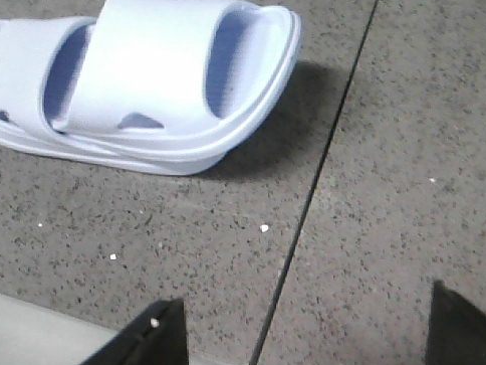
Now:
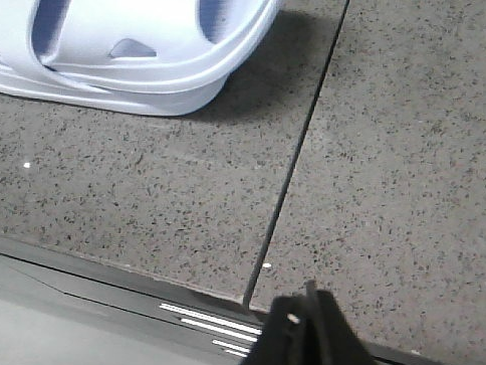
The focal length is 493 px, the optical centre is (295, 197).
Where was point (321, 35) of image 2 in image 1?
[332, 87]
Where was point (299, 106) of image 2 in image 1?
[308, 163]
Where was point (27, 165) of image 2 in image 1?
[41, 225]
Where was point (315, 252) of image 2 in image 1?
[321, 320]
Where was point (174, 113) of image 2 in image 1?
[182, 173]
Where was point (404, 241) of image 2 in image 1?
[412, 309]
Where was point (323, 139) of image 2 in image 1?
[331, 198]
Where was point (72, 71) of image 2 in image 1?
[83, 136]
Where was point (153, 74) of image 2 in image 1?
[158, 142]
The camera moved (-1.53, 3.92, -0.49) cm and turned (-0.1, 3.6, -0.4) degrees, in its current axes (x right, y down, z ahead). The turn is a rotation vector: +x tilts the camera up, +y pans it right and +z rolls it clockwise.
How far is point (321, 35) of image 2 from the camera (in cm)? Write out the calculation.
Same point in image 1: (332, 87)
Lens distortion: small
Without the rotation = (332, 87) rotated by (0.1, -3.6, 0.4) degrees = (302, 87)
Parallax in y = 87 − 35 = 52 px
Pixels from centre = 87 − 197 = -110 px
Depth = (focal length × move down − pixels from centre × move ahead) ÷ parallax = (493 × 3.92 − (-110) × (-0.49)) ÷ 52 = (1932.56 − 53.9) ÷ 52 = 1878.66 ÷ 52 = 36.1 cm
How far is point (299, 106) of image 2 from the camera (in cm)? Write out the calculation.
Same point in image 1: (308, 163)
Lens distortion: small
Without the rotation = (308, 163) rotated by (0.1, -3.6, 0.4) degrees = (277, 162)
Parallax in y = 162 − 106 = 56 px
Pixels from centre = 162 − 197 = -35 px
Depth = (focal length × move down − pixels from centre × move ahead) ÷ parallax = (493 × 3.92 − (-35) × (-0.49)) ÷ 56 = (1932.56 − 17.15) ÷ 56 = 1915.41 ÷ 56 = 34.2 cm
